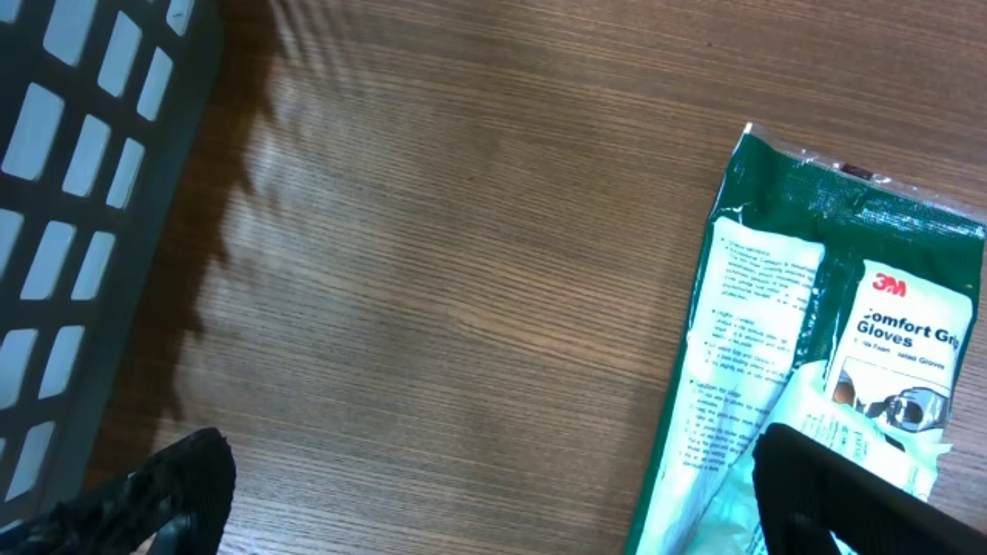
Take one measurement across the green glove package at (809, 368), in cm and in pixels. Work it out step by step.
Real size ≈ 12.9 cm
Edges: (683, 337), (949, 404)
Apparent size = √((949 − 683)² + (404 − 337)²) = 274 px
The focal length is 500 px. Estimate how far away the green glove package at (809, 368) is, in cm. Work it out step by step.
Depth = focal length × real size / apparent size = 500 × 12.9 / 274 = 23.5 cm
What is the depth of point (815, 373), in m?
0.229
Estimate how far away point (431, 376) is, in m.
0.238
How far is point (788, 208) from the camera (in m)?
0.238
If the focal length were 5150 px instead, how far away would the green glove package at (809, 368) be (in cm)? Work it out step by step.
Depth = focal length × real size / apparent size = 5150 × 12.9 / 274 = 242.5 cm
